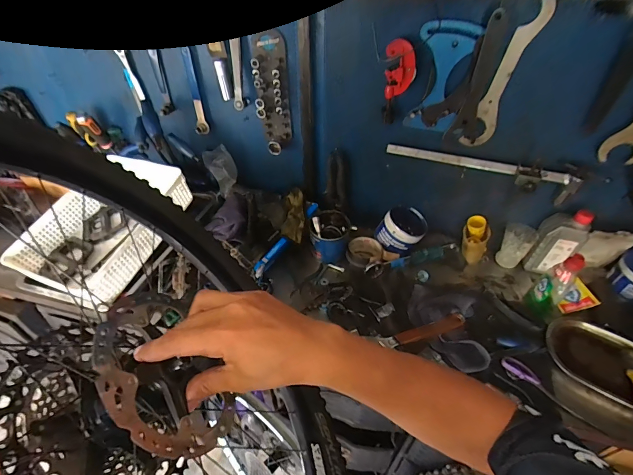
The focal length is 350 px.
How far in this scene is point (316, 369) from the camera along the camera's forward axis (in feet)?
1.018

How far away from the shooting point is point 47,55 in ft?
2.814

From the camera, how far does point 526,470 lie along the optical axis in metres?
0.284

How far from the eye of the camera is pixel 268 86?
740 mm

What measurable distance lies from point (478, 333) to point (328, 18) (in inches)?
27.52

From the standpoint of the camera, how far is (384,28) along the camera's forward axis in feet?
1.993

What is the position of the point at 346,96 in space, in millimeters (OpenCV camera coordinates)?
(63, -293, 723)

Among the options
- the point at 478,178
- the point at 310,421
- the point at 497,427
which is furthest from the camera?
the point at 478,178

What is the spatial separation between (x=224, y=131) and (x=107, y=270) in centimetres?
42.6

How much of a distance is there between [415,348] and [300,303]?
0.258 metres

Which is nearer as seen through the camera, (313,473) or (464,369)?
(313,473)

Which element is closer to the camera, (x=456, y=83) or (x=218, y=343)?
(x=218, y=343)

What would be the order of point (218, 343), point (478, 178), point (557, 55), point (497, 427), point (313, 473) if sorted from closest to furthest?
point (218, 343), point (497, 427), point (313, 473), point (557, 55), point (478, 178)

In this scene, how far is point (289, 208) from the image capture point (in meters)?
0.883

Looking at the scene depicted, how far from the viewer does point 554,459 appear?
0.278m

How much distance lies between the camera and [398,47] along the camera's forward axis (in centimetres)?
61.6

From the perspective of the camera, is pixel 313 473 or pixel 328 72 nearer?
pixel 313 473

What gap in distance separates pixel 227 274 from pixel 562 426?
630 mm

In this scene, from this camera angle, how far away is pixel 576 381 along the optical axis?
652 millimetres

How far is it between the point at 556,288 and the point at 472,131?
368 millimetres

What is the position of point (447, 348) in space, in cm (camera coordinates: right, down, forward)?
(26.0, 22.1, 68.9)

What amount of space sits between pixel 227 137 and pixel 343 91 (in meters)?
0.326

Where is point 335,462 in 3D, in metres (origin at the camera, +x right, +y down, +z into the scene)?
(0.029, 0.336, 0.519)
